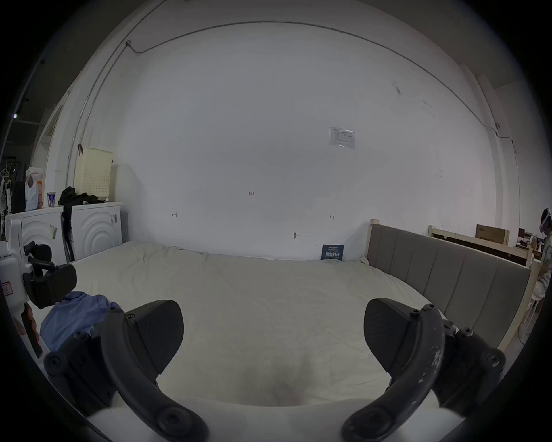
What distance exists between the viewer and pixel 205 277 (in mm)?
745

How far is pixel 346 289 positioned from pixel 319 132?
1109 mm

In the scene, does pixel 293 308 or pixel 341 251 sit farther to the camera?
pixel 341 251

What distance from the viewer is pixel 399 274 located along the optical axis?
0.71m

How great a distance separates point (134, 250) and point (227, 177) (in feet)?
2.92

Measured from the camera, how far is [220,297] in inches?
23.42

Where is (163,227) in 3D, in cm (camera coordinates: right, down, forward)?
(-96.9, 4.9, 118.8)

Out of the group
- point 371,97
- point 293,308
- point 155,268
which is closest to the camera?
point 293,308

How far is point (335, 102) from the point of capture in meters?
1.09

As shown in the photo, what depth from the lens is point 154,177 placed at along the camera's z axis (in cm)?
114.2

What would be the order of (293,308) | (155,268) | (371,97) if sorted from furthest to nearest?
(371,97)
(155,268)
(293,308)

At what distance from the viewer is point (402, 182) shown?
116.4 cm

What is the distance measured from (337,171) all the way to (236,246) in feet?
3.14

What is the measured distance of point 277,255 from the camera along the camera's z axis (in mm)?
1215

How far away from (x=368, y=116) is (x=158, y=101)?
2.00 meters

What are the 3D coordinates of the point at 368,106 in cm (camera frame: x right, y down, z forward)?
(83.6, -104.9, 108.7)

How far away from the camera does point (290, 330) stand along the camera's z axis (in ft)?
1.47

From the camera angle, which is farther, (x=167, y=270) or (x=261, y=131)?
(x=261, y=131)

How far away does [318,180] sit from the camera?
1.17 meters

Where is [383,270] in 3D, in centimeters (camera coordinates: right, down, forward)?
(68.0, 30.8, 86.6)

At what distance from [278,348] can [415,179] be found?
67.79 inches

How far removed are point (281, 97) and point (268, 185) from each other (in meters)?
0.76

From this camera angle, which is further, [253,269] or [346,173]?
[346,173]
